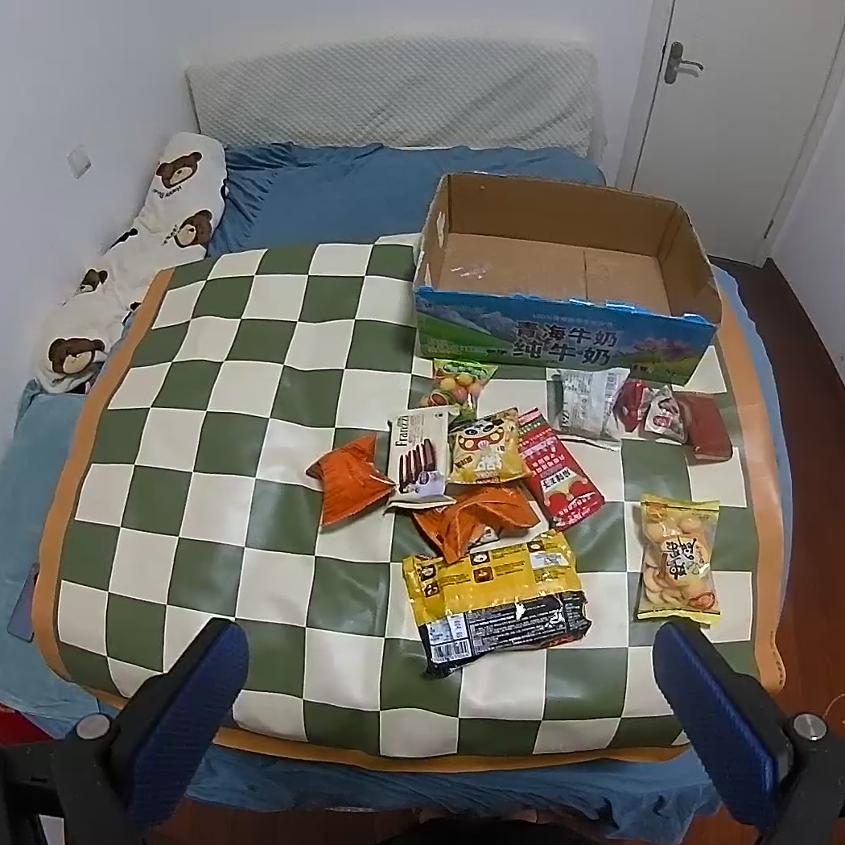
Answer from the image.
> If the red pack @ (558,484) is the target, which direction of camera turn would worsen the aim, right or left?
left
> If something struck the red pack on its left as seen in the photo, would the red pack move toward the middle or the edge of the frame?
the edge
